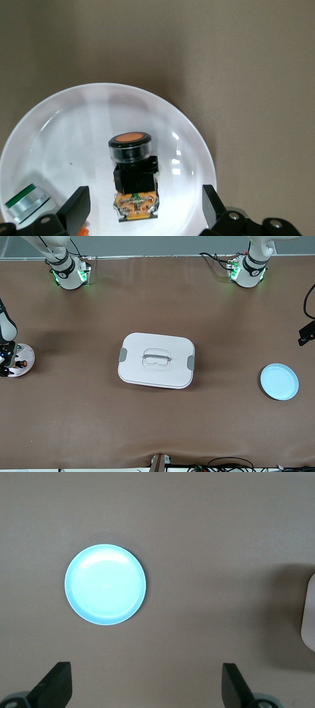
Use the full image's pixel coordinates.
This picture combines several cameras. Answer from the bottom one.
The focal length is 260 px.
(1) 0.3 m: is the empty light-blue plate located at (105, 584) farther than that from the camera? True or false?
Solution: True.
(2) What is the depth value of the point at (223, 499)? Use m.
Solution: It's 0.577 m away.
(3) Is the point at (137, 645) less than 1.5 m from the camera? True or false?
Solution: True.
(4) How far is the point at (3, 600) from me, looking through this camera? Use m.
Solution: Roughly 0.611 m from the viewpoint.
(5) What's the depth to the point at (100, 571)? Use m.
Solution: Looks like 0.595 m.
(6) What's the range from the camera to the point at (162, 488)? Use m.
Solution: The point at (162, 488) sits about 0.577 m away.
